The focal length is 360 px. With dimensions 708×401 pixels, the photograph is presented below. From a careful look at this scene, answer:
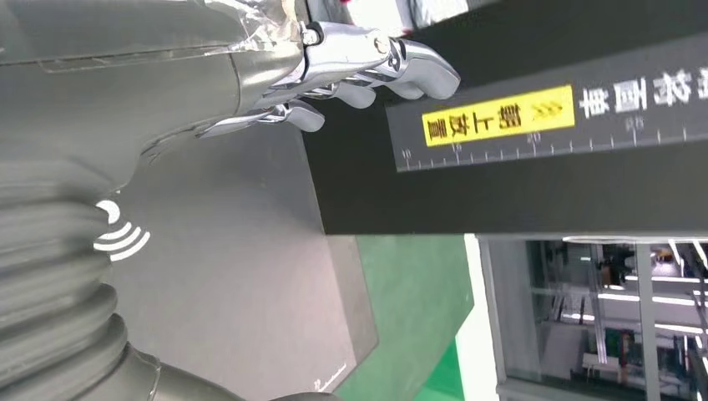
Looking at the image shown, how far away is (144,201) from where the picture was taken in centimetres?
19.1

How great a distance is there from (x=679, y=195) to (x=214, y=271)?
24.5 cm

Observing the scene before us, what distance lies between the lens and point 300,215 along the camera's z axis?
11.18 inches

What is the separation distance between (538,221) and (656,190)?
5.4 centimetres

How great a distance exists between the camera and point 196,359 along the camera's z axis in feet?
0.684

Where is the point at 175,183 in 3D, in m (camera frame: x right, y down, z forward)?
(-0.102, -0.008, 0.205)

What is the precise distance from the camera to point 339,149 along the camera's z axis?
0.886 feet

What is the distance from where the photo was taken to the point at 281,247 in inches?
10.53

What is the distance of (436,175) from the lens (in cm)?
23.0

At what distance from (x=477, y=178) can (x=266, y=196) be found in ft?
0.471

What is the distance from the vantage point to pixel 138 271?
18.6cm

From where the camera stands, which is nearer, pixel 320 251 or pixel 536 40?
pixel 536 40

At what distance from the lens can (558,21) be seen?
170 mm

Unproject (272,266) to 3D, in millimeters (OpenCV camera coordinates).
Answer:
(-59, 49, 259)

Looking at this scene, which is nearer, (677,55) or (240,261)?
(677,55)

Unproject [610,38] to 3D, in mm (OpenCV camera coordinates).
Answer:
(116, -72, 161)

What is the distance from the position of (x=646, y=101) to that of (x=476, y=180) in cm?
8.7

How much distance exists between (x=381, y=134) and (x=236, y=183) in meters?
0.102

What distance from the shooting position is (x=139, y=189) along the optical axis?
189mm

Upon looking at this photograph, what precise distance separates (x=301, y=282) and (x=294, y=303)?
0.055 ft
